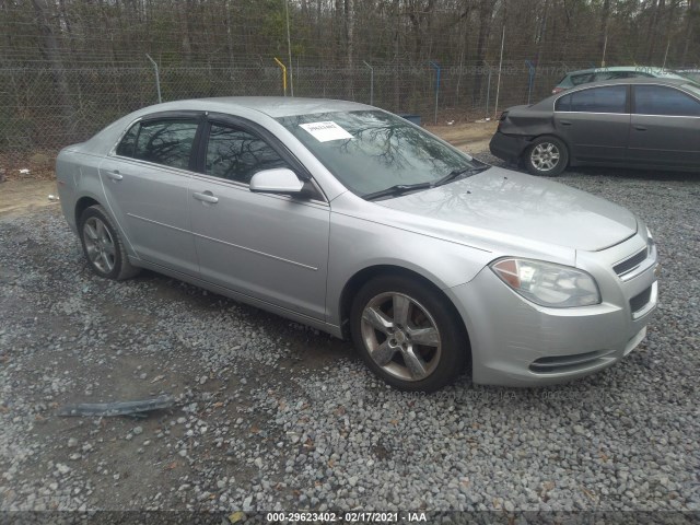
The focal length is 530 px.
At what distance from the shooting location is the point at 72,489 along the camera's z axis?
92.3 inches

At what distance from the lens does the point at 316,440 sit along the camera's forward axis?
8.57ft

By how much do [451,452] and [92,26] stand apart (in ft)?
34.3

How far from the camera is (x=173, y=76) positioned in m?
10.2

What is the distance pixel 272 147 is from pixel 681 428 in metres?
2.72

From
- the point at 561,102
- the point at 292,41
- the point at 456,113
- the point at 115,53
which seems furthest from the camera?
the point at 456,113

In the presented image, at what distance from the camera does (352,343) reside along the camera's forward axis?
3.49m

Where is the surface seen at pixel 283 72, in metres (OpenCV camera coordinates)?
(-1.40, -4.01, 11.10)

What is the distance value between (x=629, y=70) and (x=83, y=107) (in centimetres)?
1075

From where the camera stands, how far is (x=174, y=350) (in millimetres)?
3479

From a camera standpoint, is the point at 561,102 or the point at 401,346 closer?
the point at 401,346

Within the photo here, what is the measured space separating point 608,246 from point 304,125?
196 cm

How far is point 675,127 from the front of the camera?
7.23m

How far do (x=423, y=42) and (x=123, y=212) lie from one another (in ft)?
45.9

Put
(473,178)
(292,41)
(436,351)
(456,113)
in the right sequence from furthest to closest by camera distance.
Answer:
(456,113), (292,41), (473,178), (436,351)

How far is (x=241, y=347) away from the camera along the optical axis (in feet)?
11.4

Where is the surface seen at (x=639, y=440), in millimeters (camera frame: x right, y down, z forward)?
(1396, 858, 2535)

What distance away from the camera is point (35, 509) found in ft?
7.38

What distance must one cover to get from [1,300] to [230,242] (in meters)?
2.19

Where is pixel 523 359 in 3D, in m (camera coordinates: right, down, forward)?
(0.85, 0.47, 2.57)

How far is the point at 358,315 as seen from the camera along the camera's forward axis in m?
3.02

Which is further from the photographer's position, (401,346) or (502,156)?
(502,156)

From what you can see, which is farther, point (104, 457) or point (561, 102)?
point (561, 102)
